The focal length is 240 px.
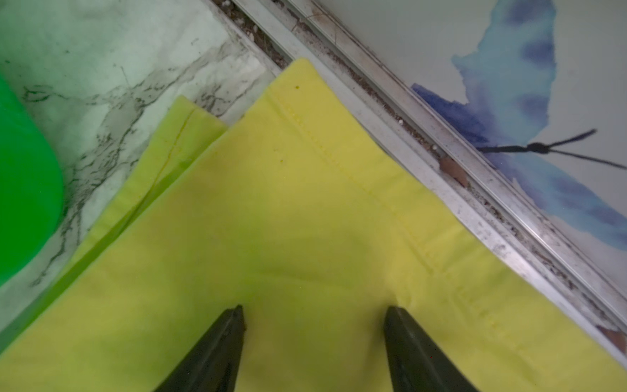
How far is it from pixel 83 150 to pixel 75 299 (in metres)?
0.058

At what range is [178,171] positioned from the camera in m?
0.100

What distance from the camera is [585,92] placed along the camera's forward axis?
0.094m

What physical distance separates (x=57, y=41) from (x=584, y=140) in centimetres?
24.4

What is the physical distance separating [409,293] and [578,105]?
9.9 centimetres

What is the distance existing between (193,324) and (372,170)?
3.69 inches

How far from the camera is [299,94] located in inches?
4.30

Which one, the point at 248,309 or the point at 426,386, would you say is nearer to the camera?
the point at 426,386

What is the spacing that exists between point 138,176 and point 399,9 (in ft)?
0.489

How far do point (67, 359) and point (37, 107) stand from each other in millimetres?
102

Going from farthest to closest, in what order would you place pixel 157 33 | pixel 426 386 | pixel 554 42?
pixel 157 33
pixel 554 42
pixel 426 386

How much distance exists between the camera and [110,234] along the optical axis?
9.7cm

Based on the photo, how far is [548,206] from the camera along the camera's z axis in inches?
5.63

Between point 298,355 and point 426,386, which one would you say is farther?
point 298,355

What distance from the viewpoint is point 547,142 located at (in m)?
0.119

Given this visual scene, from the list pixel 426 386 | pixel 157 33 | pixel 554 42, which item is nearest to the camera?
pixel 426 386

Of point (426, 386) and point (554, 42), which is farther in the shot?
point (554, 42)

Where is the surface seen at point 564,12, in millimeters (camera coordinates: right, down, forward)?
(85, -58, 83)

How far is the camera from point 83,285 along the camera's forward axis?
0.090 metres

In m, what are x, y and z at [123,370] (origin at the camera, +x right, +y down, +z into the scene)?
(-0.071, 0.061, 0.088)

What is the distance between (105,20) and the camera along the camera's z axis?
0.110m

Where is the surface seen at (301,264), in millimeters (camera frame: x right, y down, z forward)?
(-5, 26, 99)

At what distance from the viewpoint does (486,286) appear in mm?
103
